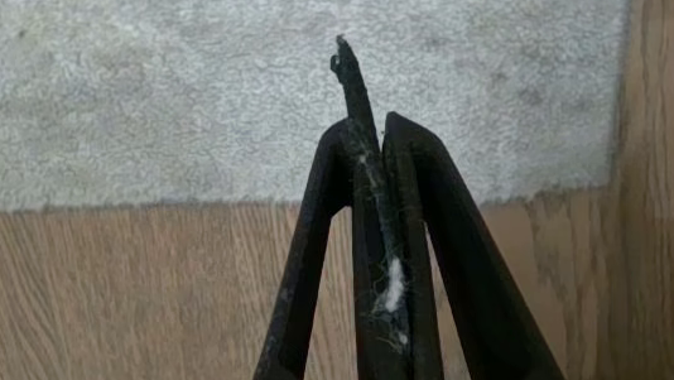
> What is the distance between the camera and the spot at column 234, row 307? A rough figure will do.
Looks like 54cm.
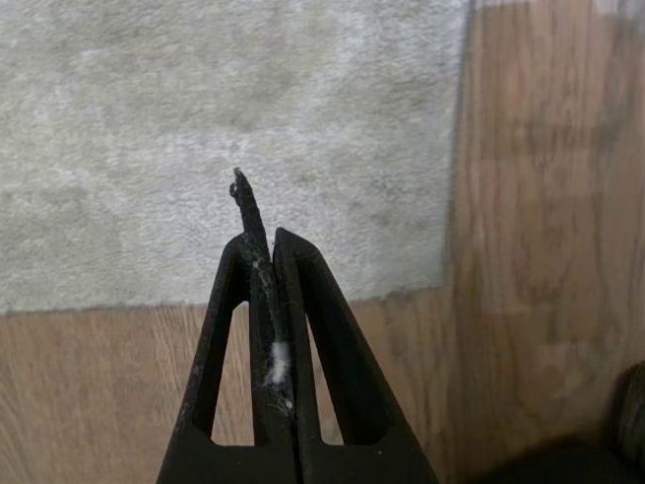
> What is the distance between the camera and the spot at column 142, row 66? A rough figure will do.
Looks like 42cm.
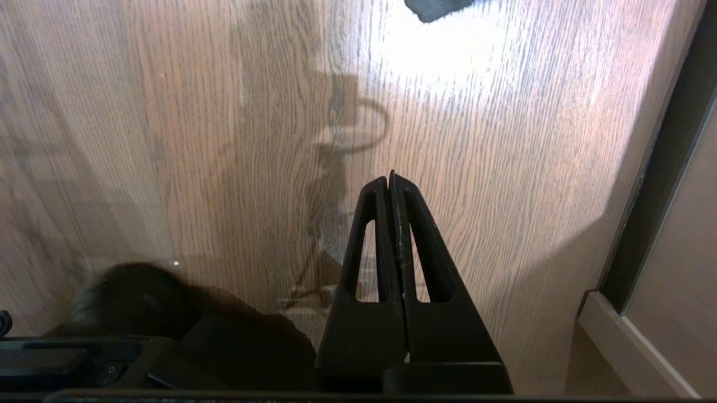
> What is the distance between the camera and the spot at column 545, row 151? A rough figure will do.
Looks like 44cm.
